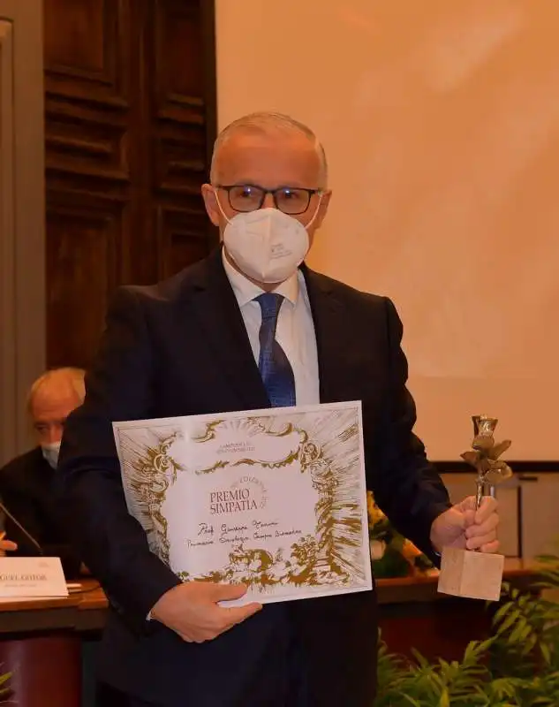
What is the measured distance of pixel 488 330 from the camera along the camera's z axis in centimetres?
1039

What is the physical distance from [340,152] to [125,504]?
6817 mm

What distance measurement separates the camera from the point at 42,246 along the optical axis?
9.60 m

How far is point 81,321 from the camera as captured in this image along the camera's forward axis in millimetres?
10094

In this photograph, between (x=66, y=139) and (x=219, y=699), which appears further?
(x=66, y=139)

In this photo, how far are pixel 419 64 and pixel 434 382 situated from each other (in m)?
1.41

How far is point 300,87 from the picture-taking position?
986cm

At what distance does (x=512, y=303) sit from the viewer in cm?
1048

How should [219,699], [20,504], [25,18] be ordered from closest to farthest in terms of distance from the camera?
[219,699]
[20,504]
[25,18]

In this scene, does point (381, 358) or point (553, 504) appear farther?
point (553, 504)

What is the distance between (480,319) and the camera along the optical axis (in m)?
10.4

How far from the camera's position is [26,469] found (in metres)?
8.16

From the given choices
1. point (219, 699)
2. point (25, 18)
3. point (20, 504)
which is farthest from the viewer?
point (25, 18)

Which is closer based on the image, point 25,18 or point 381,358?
point 381,358

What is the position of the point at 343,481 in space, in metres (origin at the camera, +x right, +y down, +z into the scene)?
(0.09, 0.18, 3.32)

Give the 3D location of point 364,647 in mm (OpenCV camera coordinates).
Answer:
(124, 431, 3400)

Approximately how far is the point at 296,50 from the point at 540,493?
7.32ft

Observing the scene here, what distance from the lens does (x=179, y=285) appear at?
349 centimetres

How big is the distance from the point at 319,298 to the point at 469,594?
54 centimetres

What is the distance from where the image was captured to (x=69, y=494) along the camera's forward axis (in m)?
3.21

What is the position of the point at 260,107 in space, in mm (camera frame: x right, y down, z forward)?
(-78, -1031, 9711)

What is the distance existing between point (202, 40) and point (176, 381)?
6.50 metres

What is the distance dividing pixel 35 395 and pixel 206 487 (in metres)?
5.11
